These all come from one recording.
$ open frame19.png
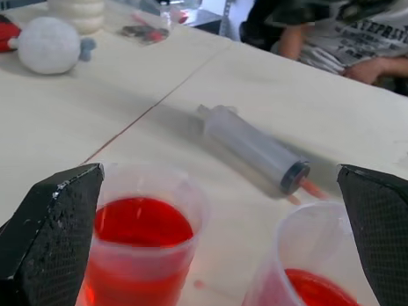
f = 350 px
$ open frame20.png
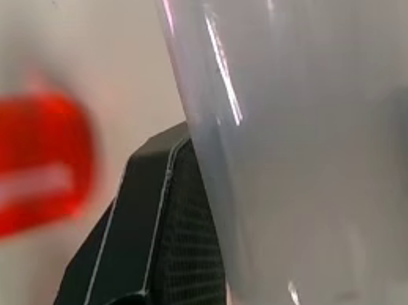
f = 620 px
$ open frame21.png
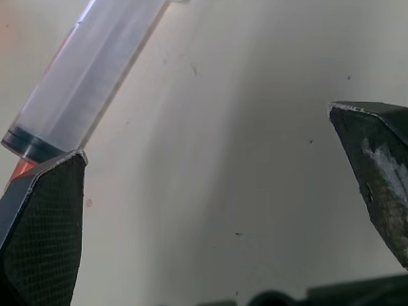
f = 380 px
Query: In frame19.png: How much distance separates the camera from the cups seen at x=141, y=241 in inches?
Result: 9 inches
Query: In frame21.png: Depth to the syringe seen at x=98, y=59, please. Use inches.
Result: 7 inches
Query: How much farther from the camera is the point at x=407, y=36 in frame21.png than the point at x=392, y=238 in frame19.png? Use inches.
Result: 3 inches
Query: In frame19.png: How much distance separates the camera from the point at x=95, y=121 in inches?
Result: 15 inches
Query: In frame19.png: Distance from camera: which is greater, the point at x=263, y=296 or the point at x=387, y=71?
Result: The point at x=387, y=71
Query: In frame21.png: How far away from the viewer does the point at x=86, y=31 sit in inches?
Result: 7 inches
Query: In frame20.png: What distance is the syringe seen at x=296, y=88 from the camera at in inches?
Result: 3 inches
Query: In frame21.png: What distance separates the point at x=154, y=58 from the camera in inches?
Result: 7 inches
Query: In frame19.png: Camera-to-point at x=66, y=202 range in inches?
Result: 3 inches
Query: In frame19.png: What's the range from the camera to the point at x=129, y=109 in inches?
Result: 17 inches
